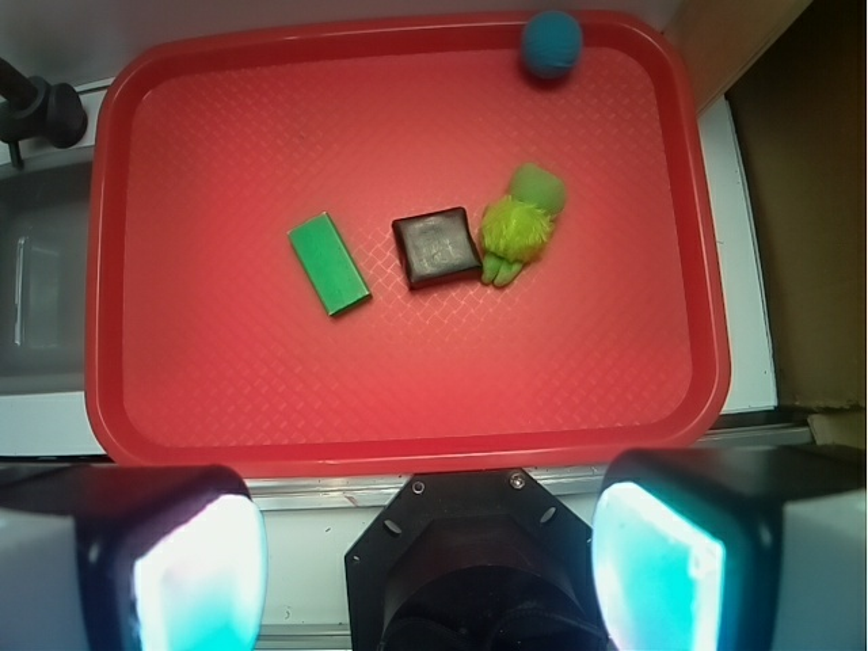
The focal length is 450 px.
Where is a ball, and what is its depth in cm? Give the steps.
Location: (552, 44)
Opposite edges: (521, 45), (582, 45)
Span in pixels = 582 - 521 = 61 px
Real span: about 4.1 cm
Depth = focal length * real span / span in pixels = 450 * 4.1 / 61 = 30.2 cm
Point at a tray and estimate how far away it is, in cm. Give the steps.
Location: (202, 136)
Opposite edges: (88, 258), (713, 234)
Span in pixels = sqrt((713 - 88)^2 + (258 - 234)^2) = 625 px
Real span: about 41.0 cm
Depth = focal length * real span / span in pixels = 450 * 41.0 / 625 = 29.5 cm
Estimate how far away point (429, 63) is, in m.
0.31
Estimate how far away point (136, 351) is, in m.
0.29
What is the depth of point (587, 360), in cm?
28.9
